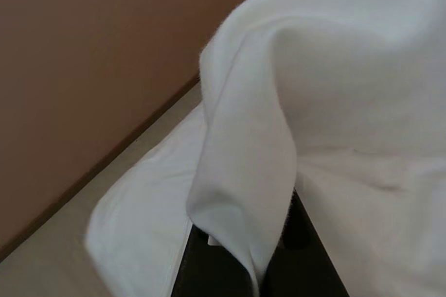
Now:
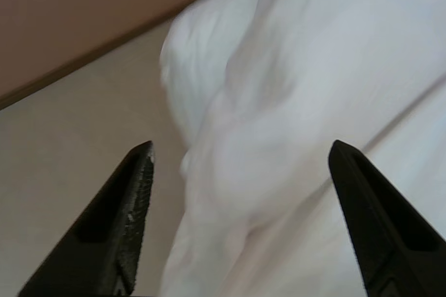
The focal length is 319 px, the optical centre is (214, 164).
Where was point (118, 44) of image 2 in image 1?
[93, 182]
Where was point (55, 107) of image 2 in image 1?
[42, 260]
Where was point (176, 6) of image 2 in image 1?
[138, 132]
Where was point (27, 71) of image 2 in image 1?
[12, 234]
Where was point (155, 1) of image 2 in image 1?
[118, 135]
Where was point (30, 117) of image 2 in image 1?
[20, 277]
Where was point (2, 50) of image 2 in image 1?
out of view
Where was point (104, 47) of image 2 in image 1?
[80, 189]
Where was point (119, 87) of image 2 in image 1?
hidden
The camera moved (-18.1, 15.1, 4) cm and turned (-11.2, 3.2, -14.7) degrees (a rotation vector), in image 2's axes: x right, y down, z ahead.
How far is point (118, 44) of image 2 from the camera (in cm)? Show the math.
In image 1: (93, 182)
Lens distortion: small
With the camera's turn undone = (93, 182) rotated by (11.2, -3.2, 14.7) degrees = (77, 85)
Disparity in x = 77 - 118 = -41 px
Pixels from centre = 77 - 214 = -137 px
Depth = (focal length × move right - pixels from centre × move ahead) / disparity = (319 × (-18.1) - (-137) × 4) / (-41) = (-5773.9 - (-548)) / (-41) = -5225.9 / (-41) = 127.5 cm
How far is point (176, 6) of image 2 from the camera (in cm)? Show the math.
In image 1: (138, 132)
Lens distortion: small
With the camera's turn undone = (138, 132) rotated by (11.2, -3.2, 14.7) degrees = (135, 44)
Disparity in x = 135 - 176 = -41 px
Pixels from centre = 135 - 214 = -79 px
Depth = (focal length × move right - pixels from centre × move ahead) / disparity = (319 × (-18.1) - (-79) × 4) / (-41) = (-5773.9 - (-316)) / (-41) = -5457.9 / (-41) = 133.1 cm
